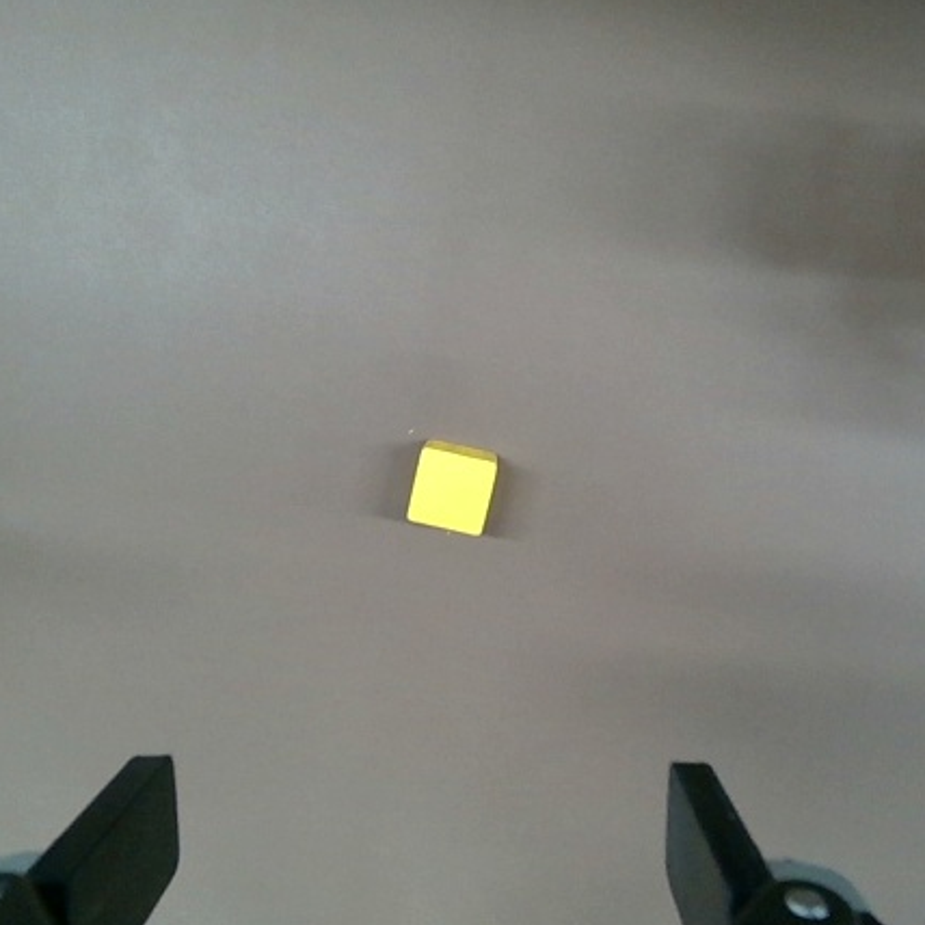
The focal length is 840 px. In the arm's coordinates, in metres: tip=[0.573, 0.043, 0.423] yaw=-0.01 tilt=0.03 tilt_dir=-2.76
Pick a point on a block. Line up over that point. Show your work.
Block: pixel (452, 491)
Going straight down, the gripper lands at: (477, 498)
Offset right in the picture ≈ -0.016 m
Offset up in the picture ≈ 0.004 m
Picture right, in the arm's axes = (cos(yaw), sin(yaw)) = (cos(-0.01), sin(-0.01)) = (1.000, -0.010)
Picture up, in the arm's axes = (-sin(yaw), cos(yaw)) = (0.010, 1.000)
Move = offset right · picture right + offset up · picture up = -0.016 · (1.000, -0.010) + 0.004 · (0.010, 1.000) = (-0.016, 0.004) m
Target = tip + move = (0.573, 0.043) + (-0.016, 0.004) = (0.557, 0.047) m
Length of the move = √((-0.016)² + 0.004²) = 0.016 m
Already lined up (within 0.02 m)? 0.016 < 0.02, so yes
